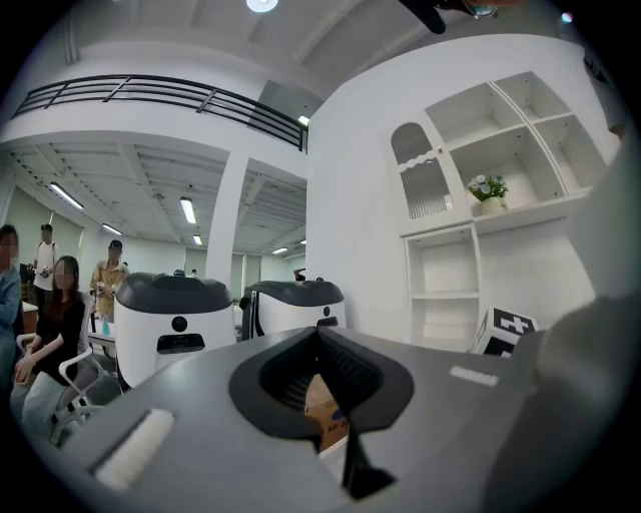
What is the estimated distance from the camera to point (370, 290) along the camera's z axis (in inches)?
37.95

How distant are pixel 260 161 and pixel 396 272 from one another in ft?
5.607

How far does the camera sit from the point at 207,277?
104.1 centimetres

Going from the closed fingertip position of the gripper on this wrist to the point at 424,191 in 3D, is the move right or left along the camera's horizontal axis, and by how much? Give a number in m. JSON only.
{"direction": "right", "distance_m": 0.434}

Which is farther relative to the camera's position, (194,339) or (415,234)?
(415,234)

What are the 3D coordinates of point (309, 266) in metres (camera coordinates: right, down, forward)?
(-0.077, 0.118, 1.574)

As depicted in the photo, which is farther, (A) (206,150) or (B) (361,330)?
(A) (206,150)

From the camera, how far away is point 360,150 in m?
1.159

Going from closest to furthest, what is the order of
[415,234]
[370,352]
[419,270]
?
[370,352] → [415,234] → [419,270]

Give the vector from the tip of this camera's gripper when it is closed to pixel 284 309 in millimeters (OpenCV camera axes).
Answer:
(-161, 205, 576)

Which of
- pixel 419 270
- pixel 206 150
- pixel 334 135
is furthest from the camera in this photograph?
pixel 334 135

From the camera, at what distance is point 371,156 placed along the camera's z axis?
1.055 metres

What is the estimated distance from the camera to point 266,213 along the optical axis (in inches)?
129.73

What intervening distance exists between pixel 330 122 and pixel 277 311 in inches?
88.64

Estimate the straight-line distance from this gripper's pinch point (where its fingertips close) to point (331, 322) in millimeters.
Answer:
743

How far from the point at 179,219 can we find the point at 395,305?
4.723m

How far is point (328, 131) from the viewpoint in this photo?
1.628 meters

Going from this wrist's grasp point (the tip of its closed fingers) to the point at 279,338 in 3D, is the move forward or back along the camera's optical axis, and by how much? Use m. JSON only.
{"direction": "back", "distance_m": 0.022}

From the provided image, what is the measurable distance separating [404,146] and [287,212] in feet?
9.654

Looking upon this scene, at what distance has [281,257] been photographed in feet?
20.204

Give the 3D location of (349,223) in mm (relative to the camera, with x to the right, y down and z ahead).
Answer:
(256, -249, 1188)

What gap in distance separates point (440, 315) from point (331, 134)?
205.7 centimetres

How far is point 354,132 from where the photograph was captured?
123.5 centimetres

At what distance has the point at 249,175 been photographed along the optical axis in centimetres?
200.8

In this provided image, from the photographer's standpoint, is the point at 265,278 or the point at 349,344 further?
the point at 265,278

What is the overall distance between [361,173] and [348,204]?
282mm

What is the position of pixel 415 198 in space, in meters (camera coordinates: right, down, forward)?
(0.414, -0.237, 0.554)
